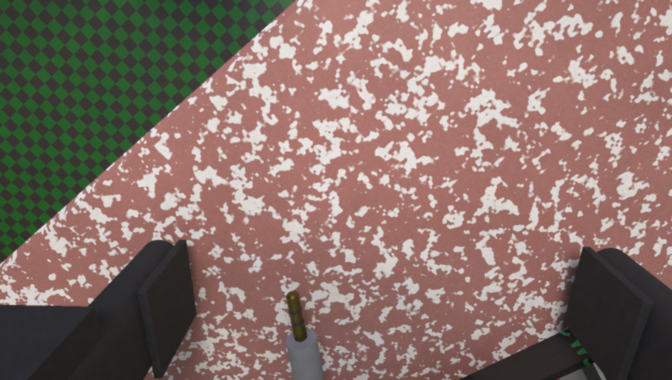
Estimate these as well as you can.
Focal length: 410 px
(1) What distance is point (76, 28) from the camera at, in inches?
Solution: 32.6 in
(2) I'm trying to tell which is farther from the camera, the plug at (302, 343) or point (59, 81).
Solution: point (59, 81)
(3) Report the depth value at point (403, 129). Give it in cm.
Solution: 9.4 cm
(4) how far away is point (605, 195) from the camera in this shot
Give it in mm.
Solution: 100 mm
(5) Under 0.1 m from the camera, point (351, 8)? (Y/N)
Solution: Y
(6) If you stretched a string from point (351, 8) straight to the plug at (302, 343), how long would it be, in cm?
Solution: 8.2 cm
